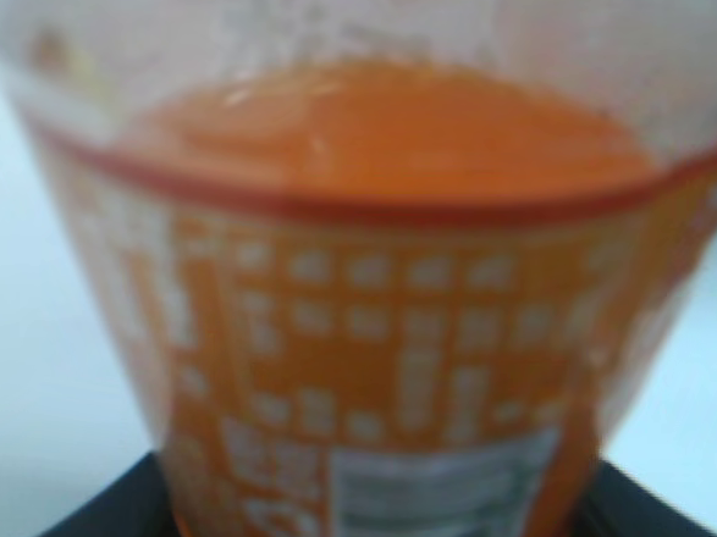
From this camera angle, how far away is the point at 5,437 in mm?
186

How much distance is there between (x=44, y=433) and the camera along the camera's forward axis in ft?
0.614

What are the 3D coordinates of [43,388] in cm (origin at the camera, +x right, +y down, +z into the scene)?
(-10.4, 4.0, 19.9)

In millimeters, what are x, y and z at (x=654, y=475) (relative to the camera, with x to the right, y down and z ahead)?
(86, 60, 179)

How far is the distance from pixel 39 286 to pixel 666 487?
0.747 ft

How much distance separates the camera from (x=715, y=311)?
228 millimetres

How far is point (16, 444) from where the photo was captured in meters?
0.184

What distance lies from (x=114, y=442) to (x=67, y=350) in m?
0.045

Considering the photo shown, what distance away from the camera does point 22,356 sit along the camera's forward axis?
20.9cm

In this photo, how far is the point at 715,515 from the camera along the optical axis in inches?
6.68

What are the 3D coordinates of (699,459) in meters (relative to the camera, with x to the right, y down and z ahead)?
(0.102, 0.057, 0.183)

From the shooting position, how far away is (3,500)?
171mm

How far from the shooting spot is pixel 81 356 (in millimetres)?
210

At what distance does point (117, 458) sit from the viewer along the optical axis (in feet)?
0.594
